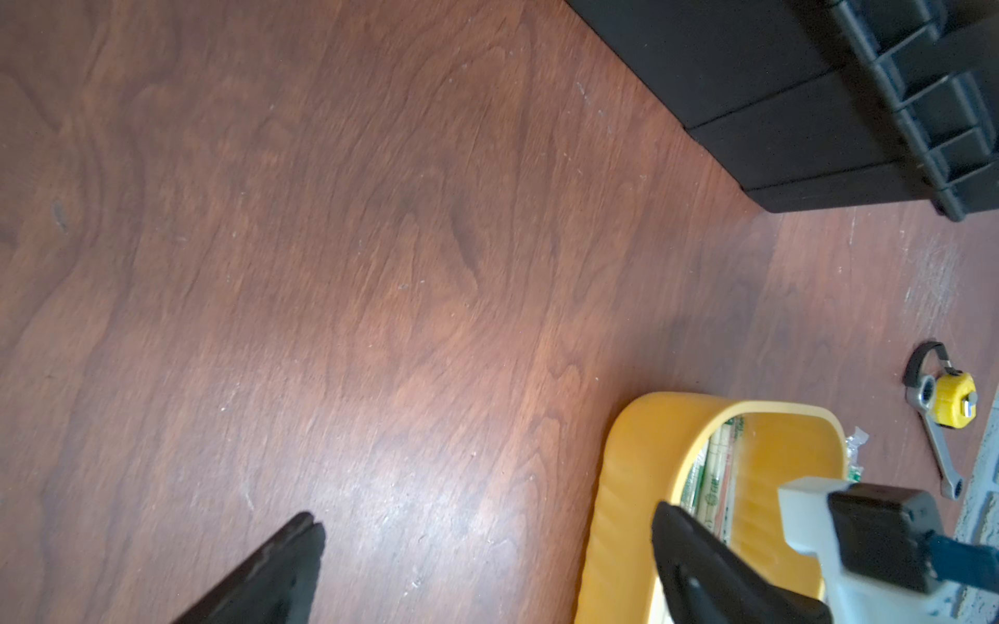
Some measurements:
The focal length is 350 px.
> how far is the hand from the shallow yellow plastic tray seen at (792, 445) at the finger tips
Around 26.5 cm
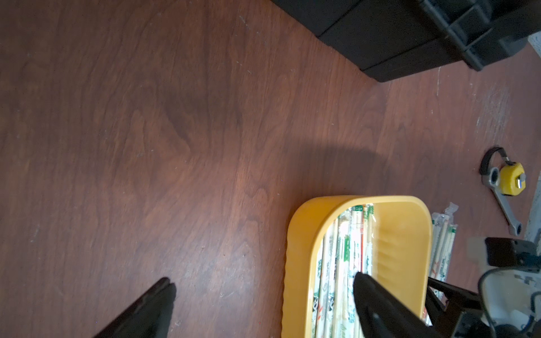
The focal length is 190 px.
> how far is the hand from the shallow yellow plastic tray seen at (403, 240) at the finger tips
Around 22.3 cm
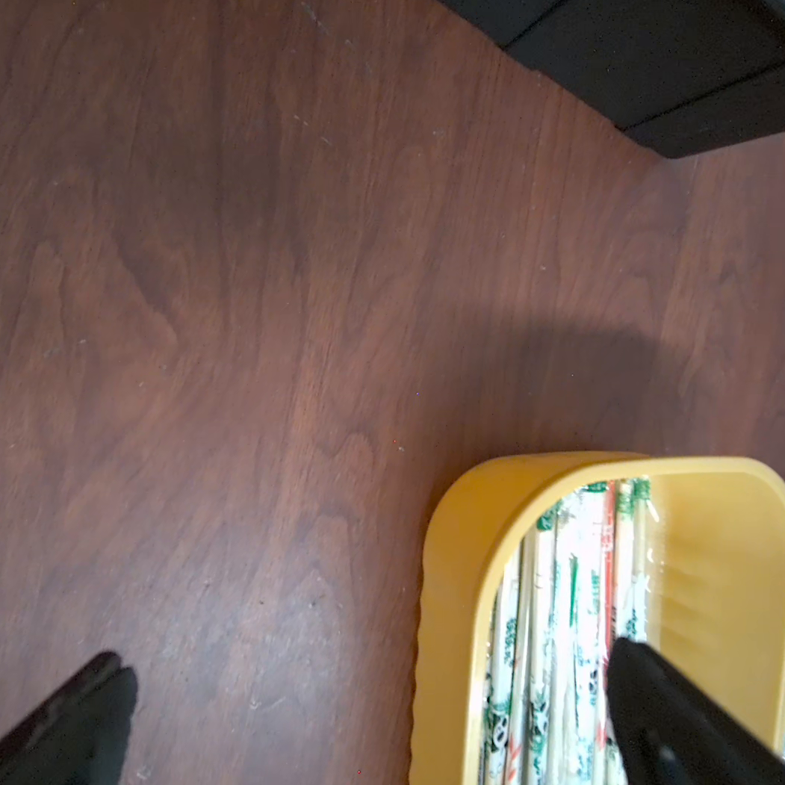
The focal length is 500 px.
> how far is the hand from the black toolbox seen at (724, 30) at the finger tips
Around 20.0 cm
